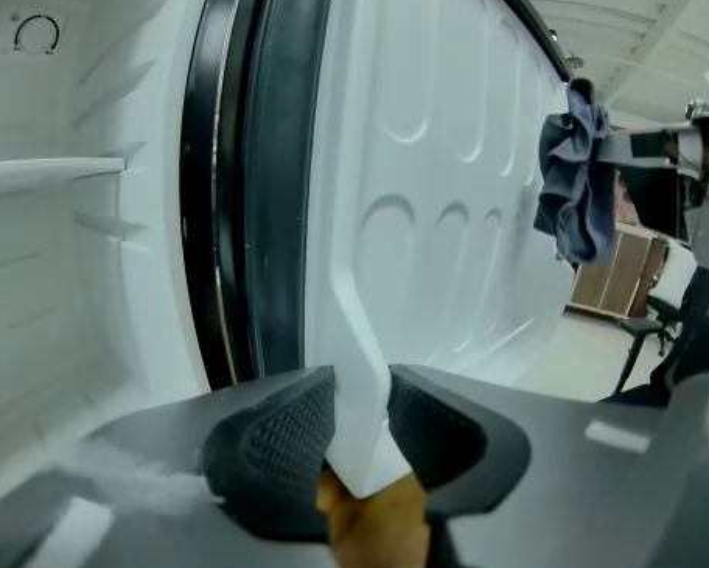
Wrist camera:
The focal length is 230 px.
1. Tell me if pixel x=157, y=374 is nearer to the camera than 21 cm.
Yes.
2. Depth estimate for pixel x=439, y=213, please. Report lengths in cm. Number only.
14.6
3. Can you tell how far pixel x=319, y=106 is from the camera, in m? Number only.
0.072
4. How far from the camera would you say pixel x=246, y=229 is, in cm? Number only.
8.2
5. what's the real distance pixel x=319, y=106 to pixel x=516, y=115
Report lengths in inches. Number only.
8.0
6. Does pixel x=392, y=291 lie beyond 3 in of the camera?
Yes.
